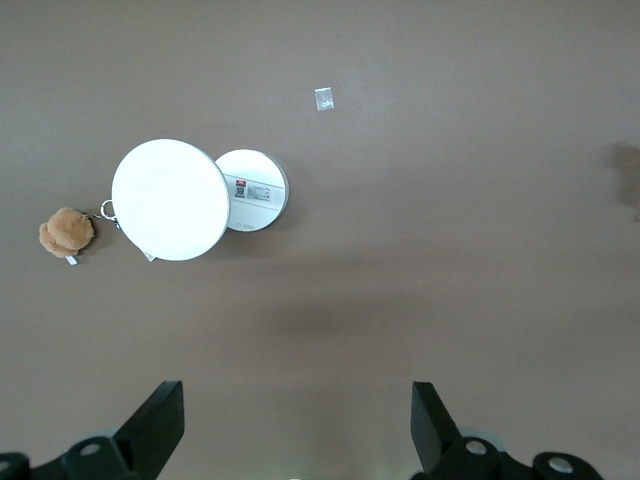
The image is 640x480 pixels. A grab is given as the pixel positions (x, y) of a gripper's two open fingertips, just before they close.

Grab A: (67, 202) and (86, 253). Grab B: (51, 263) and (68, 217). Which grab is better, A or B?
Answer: A

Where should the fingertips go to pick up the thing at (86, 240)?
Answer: [[53, 211], [89, 254]]

